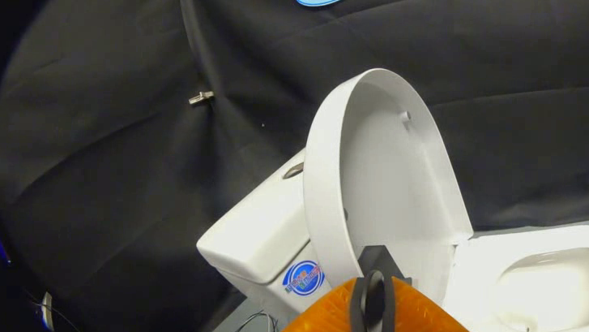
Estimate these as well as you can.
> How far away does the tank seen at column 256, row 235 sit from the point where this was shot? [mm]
224 mm
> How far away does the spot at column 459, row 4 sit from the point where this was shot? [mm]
518 mm
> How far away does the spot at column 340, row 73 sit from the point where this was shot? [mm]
845 mm
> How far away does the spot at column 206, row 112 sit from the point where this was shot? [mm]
1208 mm
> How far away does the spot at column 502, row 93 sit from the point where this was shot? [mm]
583 mm
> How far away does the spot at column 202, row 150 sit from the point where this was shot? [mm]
1199 mm
